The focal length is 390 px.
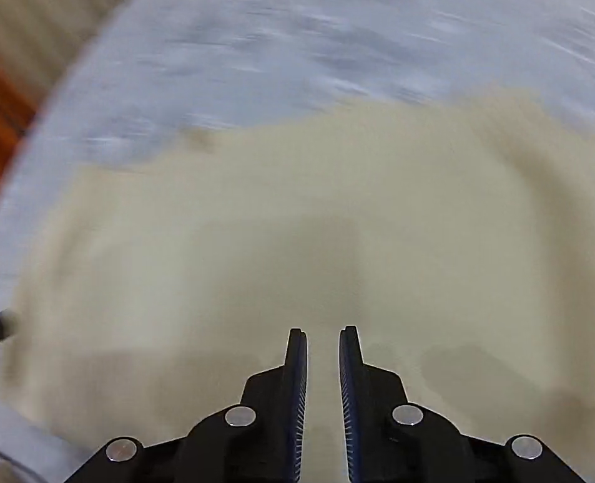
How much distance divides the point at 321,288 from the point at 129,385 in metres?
0.156

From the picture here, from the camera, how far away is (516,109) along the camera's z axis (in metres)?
0.247

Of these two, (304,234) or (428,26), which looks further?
(428,26)

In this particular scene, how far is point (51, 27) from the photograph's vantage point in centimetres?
121.7

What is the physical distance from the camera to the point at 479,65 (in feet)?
0.953

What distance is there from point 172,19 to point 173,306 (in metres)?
0.603

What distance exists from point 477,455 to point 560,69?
0.336m

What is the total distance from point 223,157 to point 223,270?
4.28 inches

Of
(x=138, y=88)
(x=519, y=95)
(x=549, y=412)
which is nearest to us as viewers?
(x=549, y=412)

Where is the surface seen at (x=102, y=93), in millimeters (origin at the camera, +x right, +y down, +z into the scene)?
(-326, -243, 548)

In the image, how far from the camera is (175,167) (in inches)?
13.40

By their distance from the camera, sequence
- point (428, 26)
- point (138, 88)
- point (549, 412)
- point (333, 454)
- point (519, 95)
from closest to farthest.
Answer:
1. point (549, 412)
2. point (333, 454)
3. point (519, 95)
4. point (428, 26)
5. point (138, 88)

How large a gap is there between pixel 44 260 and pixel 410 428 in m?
0.447

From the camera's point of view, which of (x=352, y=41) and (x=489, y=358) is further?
(x=352, y=41)

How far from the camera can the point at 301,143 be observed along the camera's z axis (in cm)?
29.8

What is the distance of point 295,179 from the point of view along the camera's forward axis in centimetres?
28.2

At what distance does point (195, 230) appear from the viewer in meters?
0.291

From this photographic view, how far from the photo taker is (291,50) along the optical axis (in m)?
0.402

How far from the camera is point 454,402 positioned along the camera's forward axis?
174 mm

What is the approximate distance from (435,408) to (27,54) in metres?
1.728

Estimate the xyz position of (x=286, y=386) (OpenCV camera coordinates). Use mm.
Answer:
(-3, 35, 89)

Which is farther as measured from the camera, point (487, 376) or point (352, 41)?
point (352, 41)

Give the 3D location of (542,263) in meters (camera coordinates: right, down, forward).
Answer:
(0.141, 0.012, 0.190)
